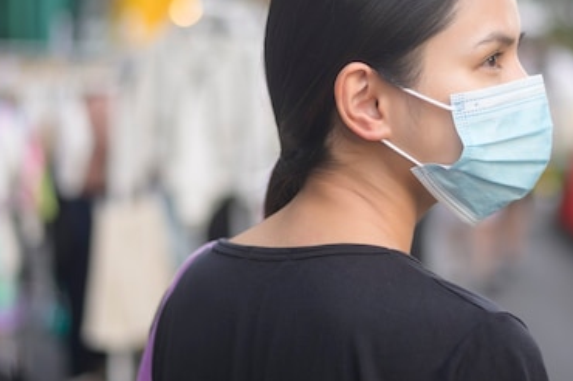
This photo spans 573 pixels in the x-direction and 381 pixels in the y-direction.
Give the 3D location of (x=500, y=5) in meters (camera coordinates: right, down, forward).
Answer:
(0.26, -0.23, 1.31)

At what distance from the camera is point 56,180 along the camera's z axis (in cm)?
606

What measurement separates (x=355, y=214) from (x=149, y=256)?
13.5 ft

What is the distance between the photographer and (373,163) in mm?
1348

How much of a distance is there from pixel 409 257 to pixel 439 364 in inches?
6.2

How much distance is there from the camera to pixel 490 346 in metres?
1.15

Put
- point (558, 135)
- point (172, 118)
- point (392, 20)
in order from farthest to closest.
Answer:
point (558, 135)
point (172, 118)
point (392, 20)

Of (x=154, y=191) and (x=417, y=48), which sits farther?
(x=154, y=191)

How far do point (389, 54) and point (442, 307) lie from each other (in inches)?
12.3

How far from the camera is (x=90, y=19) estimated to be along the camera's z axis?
2229 cm

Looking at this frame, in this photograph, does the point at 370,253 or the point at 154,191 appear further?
the point at 154,191

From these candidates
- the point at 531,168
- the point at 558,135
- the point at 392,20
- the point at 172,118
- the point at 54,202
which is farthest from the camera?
the point at 558,135

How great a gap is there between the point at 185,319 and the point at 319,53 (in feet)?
1.30

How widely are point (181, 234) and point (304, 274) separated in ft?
13.8

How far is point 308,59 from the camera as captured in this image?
1.33 metres

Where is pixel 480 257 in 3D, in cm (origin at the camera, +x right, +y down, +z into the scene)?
(167, 58, 923)

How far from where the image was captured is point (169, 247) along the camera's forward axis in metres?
5.42

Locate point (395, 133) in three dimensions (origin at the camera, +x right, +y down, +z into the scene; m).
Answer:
(0.14, -0.07, 1.33)

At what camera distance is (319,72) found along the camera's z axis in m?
1.32

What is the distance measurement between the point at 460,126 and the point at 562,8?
3075 centimetres

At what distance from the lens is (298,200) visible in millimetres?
1390

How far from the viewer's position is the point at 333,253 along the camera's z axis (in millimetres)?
1274
